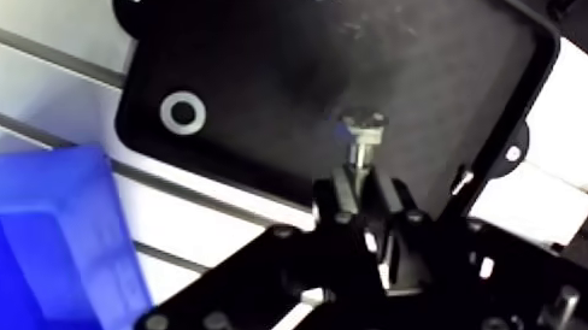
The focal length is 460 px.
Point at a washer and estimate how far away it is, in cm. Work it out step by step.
Position in the image: (178, 98)
Edges: (160, 113), (205, 113)
Apparent span = 205 − 160 = 45 px
Actual span ≈ 2.3 cm
Distance from the camera = focal length × actual span ÷ apparent span = 460 × 2.3 ÷ 45 = 23.5 cm
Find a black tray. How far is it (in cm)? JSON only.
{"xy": [423, 47], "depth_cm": 22.3}
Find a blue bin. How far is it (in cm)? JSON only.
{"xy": [21, 234], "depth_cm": 26.9}
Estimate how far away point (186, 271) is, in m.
0.284
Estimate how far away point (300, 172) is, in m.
0.252
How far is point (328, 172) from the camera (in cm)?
25.2
